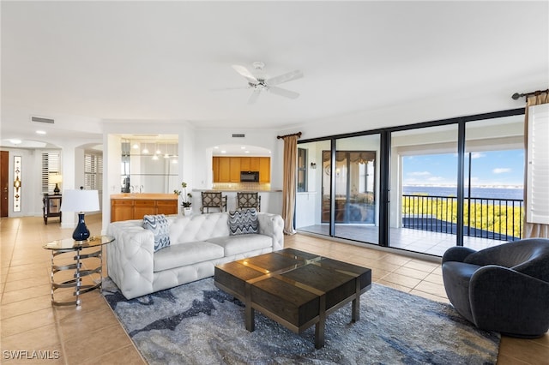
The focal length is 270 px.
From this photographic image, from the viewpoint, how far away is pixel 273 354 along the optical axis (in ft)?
6.45

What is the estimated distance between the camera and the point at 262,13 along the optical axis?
7.04 feet

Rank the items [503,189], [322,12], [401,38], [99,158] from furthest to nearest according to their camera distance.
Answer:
[99,158], [503,189], [401,38], [322,12]

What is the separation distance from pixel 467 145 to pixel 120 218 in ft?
26.1

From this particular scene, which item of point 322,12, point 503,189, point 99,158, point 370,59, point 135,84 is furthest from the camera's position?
point 99,158

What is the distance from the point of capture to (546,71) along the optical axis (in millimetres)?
3262

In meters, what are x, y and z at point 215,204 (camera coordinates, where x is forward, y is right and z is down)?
(6.57, -1.44, 0.54)

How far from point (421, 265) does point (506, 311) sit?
2012 mm

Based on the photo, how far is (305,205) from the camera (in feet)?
23.7

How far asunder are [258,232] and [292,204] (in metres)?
2.24

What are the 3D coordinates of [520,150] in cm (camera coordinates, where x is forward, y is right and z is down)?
(533, 489, -64)

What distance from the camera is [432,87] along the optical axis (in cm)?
383

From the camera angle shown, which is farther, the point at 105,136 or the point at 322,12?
the point at 105,136

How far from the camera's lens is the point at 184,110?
5207 mm

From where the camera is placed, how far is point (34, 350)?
2.02 meters

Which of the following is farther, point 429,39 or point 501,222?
point 501,222

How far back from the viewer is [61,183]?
829 centimetres

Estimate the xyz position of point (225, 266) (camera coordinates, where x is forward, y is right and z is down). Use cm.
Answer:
(269, -50, 84)

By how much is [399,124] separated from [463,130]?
982 millimetres

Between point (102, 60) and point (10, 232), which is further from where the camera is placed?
point (10, 232)

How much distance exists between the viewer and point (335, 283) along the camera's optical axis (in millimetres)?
2283

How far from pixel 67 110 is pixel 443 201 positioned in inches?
341

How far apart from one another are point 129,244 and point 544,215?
16.0ft
